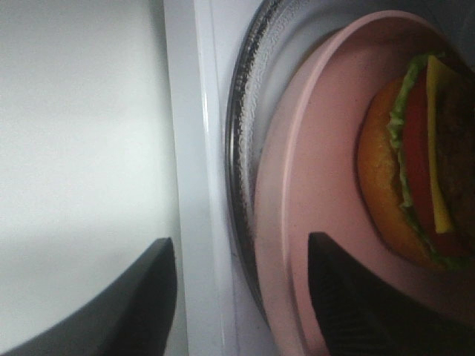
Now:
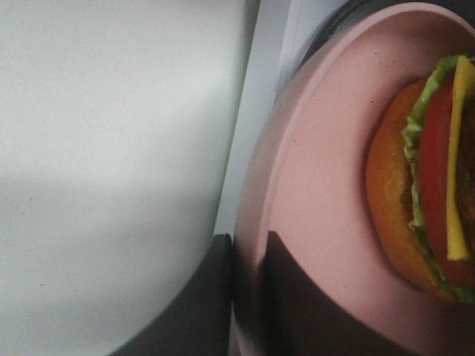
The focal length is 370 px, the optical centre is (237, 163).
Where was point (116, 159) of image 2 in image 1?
[34, 285]
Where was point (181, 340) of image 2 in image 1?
on the gripper
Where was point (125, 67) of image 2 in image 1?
[12, 163]
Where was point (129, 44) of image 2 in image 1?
[10, 132]
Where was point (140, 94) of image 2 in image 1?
[46, 190]
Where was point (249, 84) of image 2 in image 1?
[183, 135]
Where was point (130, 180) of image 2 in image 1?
[64, 304]
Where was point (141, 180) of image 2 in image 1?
[80, 298]
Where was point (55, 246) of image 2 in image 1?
out of view
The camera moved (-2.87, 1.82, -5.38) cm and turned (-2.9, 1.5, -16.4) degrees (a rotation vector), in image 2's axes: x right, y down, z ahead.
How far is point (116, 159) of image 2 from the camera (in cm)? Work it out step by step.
Match in image 1: (34, 285)
Lens distortion: small
Without the rotation = (34, 285) rotated by (2.9, -1.5, 16.4) degrees = (0, 203)
Shift in x = 0 - 116 = -116 px
Pixels from centre = 0 - 237 = -237 px
Depth = (focal length * move right - pixels from centre * move ahead) / shift = (370 * (-2.87) - (-237) * (-5.38)) / (-116) = (-1061.9 - 1275.06) / (-116) = -2336.96 / (-116) = 20.1 cm
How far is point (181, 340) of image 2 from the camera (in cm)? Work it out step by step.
Match in image 1: it moves with the camera, so can't triangulate
Depth by eye ≈ 6.5 cm
